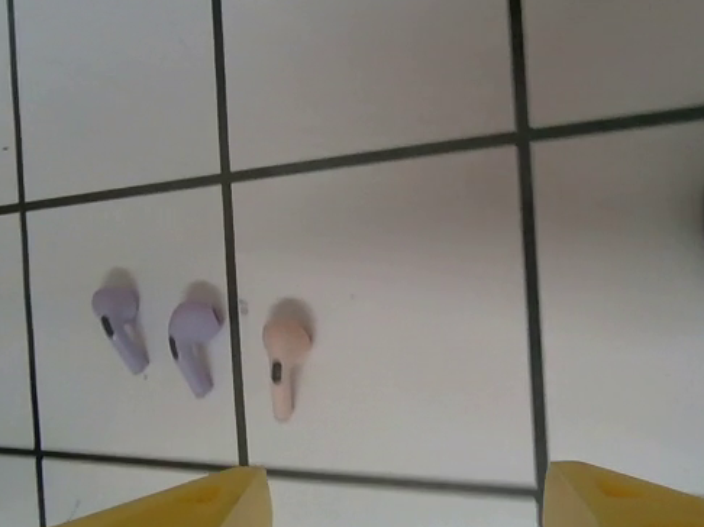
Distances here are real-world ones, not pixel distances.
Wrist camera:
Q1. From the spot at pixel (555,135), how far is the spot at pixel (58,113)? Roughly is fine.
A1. About 19 centimeters

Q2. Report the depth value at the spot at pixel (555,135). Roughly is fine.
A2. About 15 centimeters

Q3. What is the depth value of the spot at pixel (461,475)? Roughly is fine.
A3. About 16 centimeters

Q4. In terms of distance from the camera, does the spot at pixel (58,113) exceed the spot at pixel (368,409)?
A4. Yes

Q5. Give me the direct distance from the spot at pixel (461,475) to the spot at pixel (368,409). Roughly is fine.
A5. About 3 centimeters

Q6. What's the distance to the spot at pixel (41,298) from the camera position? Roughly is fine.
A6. About 24 centimeters

